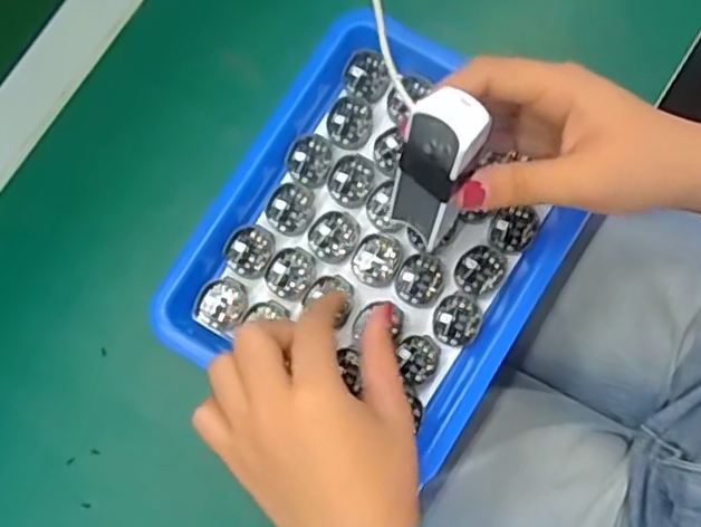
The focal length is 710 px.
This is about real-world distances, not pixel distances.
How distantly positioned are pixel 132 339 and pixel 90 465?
7.1cm

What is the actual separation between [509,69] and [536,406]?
1.001ft

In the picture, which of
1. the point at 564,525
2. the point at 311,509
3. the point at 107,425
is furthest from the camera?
the point at 564,525

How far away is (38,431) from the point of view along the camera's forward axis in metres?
0.391

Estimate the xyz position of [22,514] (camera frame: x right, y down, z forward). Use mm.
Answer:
(-177, 135, 381)

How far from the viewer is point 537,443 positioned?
49.7cm

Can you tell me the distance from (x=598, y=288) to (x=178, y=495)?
0.307 metres

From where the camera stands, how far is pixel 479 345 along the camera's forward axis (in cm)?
38.3

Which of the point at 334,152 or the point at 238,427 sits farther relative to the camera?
the point at 334,152

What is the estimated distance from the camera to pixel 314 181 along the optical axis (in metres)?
0.401

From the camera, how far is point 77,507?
0.384m

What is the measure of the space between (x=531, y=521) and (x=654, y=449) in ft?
0.318

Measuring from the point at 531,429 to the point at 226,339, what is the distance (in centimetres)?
23.9

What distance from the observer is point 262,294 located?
39.0cm

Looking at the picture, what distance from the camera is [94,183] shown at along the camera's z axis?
0.412 metres

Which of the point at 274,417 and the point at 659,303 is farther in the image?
the point at 659,303

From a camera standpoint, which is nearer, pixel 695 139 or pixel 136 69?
pixel 695 139

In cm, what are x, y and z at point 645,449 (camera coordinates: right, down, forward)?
(20.0, 12.6, 47.8)

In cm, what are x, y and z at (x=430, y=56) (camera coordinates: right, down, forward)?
(4.4, -11.5, 39.3)

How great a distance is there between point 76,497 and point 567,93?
32.4cm

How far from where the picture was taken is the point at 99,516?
1.262 feet

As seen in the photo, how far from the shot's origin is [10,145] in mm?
429

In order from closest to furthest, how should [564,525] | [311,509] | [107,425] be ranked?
1. [311,509]
2. [107,425]
3. [564,525]
